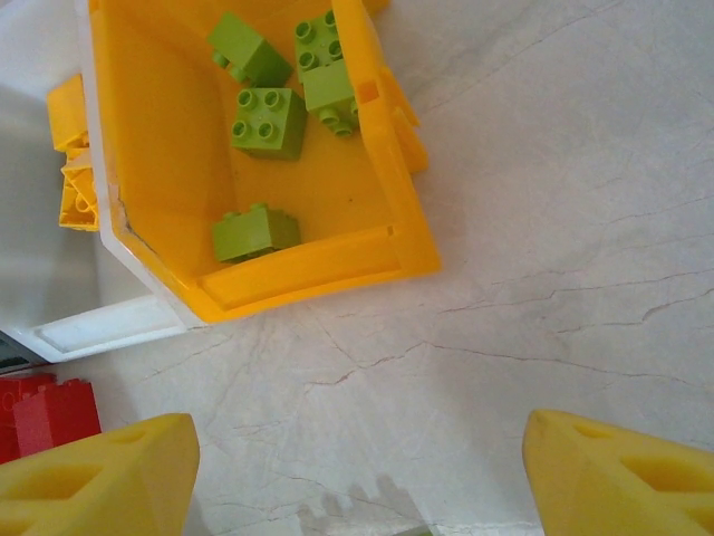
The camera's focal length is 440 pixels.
<question>Does the lime green lego @ 261,231 sit sideways between the red lego @ 56,418 and the image's left edge?</question>
<answer>no</answer>
<question>Does hugging the left side of the frame give more or less clearance from the orange-yellow bin @ 167,101 than hugging the right side?</question>
<answer>less</answer>
<question>If a tool must reach the red lego @ 56,418 from the side facing the lime green lego @ 261,231, is that left or right, from the camera's view?</question>
<answer>right</answer>
